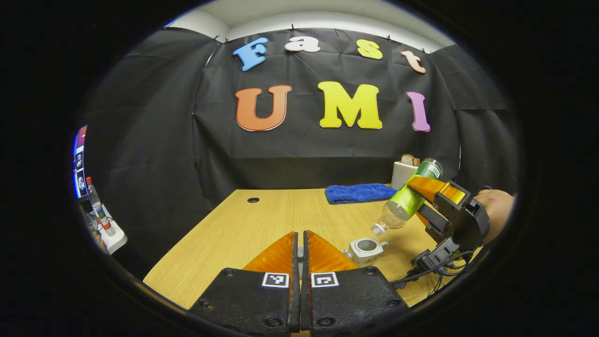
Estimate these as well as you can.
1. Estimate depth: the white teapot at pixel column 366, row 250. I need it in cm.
22.0 cm
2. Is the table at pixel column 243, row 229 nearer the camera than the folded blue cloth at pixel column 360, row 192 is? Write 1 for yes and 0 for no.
1
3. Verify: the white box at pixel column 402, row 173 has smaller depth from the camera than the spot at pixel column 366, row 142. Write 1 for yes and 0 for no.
1
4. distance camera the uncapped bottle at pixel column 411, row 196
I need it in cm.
18.5 cm
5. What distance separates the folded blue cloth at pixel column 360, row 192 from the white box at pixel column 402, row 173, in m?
0.246 m
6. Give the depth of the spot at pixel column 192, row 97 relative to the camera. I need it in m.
0.600 m
